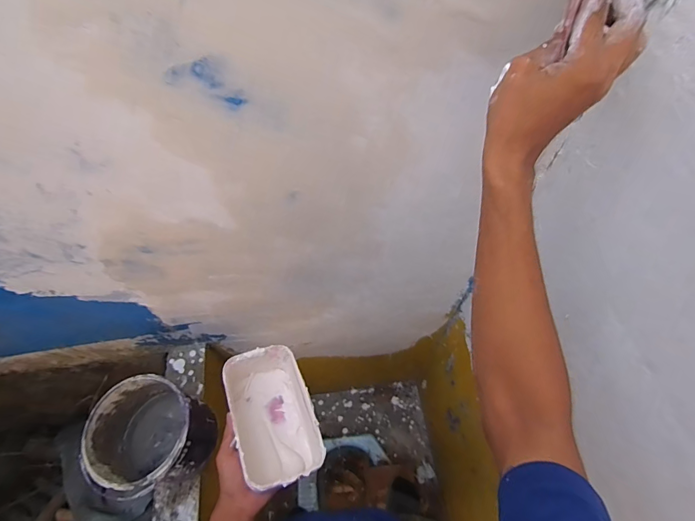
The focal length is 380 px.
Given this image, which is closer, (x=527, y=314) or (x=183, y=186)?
(x=527, y=314)

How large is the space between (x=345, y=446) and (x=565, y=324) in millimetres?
1209

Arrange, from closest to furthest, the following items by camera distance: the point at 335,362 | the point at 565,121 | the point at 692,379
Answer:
the point at 565,121 < the point at 692,379 < the point at 335,362

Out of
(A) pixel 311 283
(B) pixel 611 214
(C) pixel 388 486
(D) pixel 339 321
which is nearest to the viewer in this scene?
(B) pixel 611 214

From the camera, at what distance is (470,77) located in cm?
37.8

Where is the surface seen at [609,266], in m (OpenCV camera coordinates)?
(0.294, 0.007, 0.437)

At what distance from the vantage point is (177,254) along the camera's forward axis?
59.5 centimetres

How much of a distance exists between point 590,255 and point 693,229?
0.13 metres

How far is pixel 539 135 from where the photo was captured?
30.9 cm

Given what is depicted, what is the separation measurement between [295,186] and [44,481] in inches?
60.71

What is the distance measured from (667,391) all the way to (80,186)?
0.67 m

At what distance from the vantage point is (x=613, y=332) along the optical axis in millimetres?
442

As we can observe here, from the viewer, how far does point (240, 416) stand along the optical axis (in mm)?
583

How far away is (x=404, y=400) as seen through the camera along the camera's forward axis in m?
1.60

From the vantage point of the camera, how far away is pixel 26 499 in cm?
121.6

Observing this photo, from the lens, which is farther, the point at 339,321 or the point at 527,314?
the point at 339,321

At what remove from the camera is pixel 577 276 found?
49.3 cm

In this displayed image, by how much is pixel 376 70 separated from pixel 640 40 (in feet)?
0.67

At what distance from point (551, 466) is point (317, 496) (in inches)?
54.56

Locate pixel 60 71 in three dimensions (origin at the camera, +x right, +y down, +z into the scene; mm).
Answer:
(-260, -171, 334)

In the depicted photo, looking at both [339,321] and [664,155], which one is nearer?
[664,155]

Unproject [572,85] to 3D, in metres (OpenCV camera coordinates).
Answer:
(0.162, -0.126, 0.280)

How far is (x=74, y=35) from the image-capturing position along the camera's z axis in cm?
30.9
